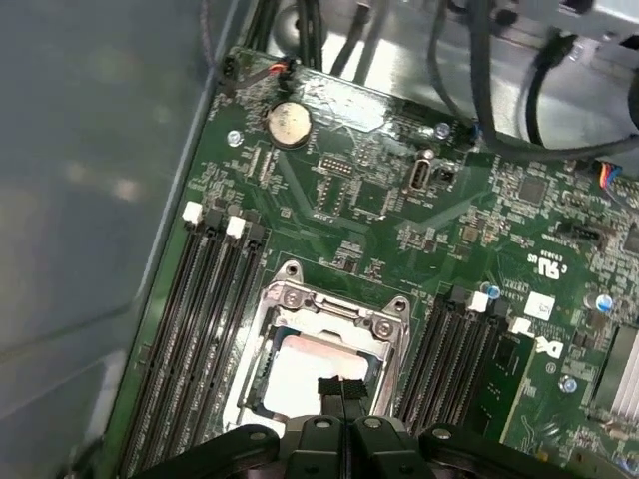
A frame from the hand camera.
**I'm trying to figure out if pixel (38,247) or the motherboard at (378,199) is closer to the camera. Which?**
Pixel (38,247).

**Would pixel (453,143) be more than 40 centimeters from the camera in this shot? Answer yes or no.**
No.

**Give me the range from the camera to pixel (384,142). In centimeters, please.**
Roughly 19.6 centimeters.

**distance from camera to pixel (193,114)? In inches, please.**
Roughly 7.3 inches.

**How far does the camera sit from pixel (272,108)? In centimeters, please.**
Roughly 18.8 centimeters.

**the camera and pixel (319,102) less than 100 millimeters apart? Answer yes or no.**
No.

